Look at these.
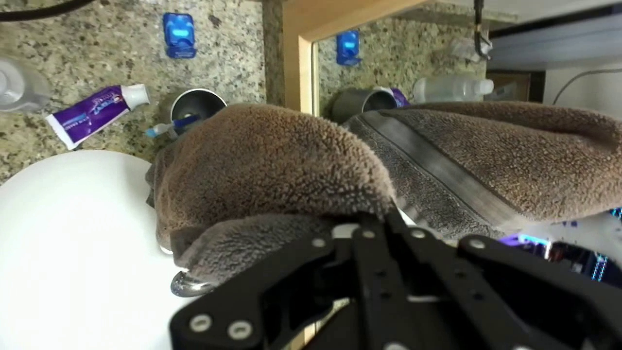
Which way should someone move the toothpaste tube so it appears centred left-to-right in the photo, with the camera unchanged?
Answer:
right
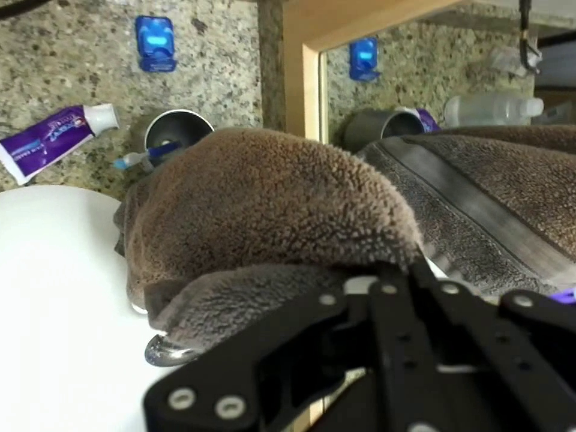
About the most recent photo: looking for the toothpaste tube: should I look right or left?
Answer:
left
